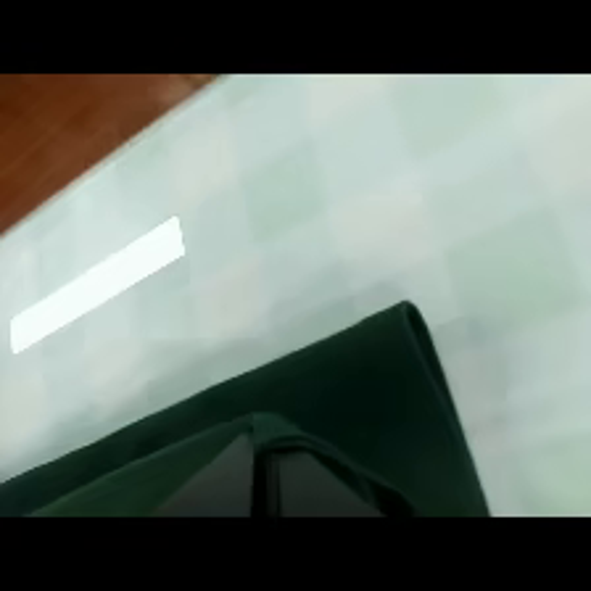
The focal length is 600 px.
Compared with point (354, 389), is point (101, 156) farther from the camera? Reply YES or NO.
YES
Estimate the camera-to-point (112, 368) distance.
around 31.6 cm
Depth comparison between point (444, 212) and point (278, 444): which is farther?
point (444, 212)
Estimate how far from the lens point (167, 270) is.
around 30.8 cm
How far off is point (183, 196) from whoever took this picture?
around 31.3 cm
